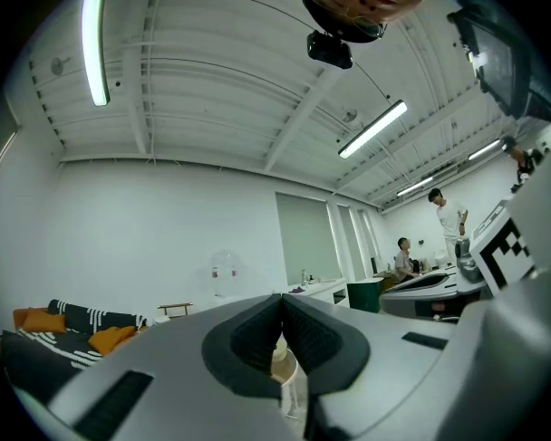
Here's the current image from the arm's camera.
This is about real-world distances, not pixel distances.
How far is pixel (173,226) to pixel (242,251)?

Around 96.5 cm, point to point.

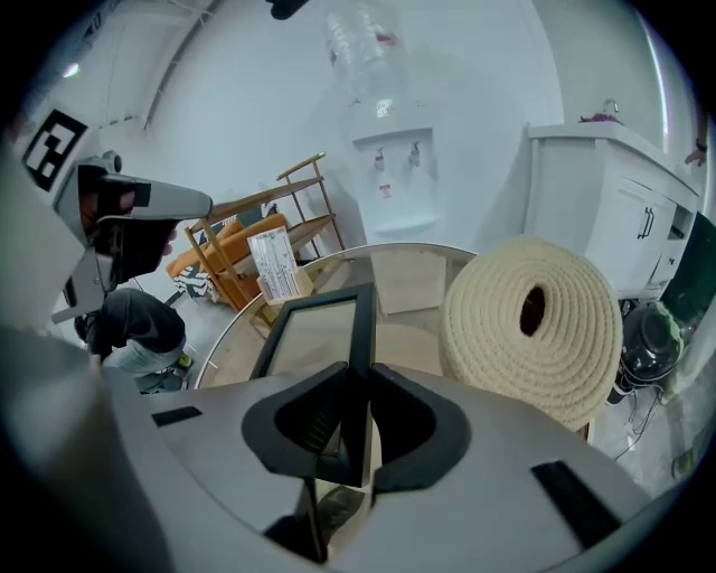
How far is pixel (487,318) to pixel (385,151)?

Around 53.9 cm, point to point.

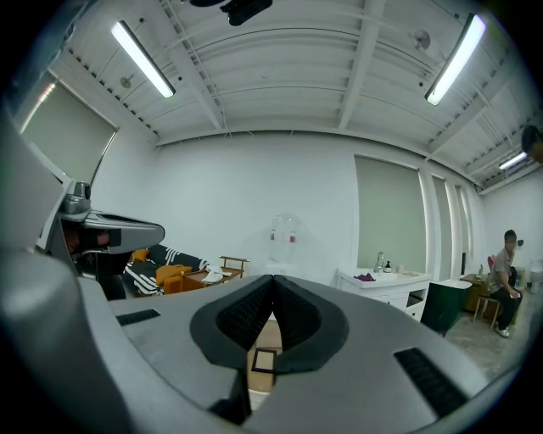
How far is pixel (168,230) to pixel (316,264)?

Around 234.3 cm, point to point.

